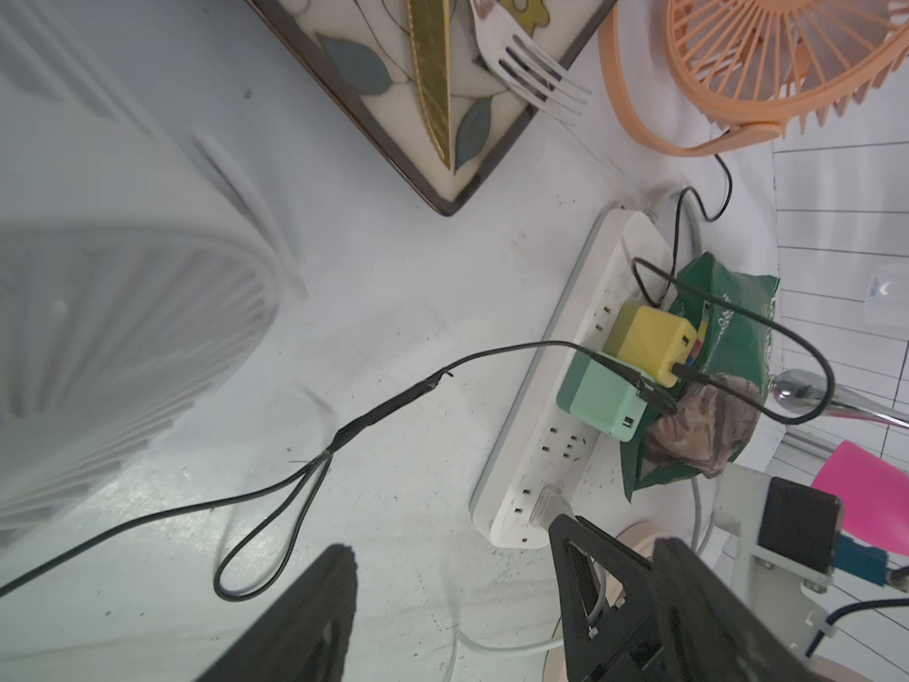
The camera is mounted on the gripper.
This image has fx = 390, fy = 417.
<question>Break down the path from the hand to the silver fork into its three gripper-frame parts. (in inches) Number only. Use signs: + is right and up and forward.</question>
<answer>[+0.8, +4.4, +6.4]</answer>
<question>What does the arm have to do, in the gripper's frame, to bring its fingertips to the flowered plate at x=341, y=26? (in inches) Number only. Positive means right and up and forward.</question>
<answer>[-2.0, +4.6, +4.4]</answer>
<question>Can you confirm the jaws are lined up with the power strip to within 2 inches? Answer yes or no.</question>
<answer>no</answer>
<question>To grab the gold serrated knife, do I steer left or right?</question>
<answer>left</answer>
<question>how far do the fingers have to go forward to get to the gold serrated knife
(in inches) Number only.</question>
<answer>5.1</answer>
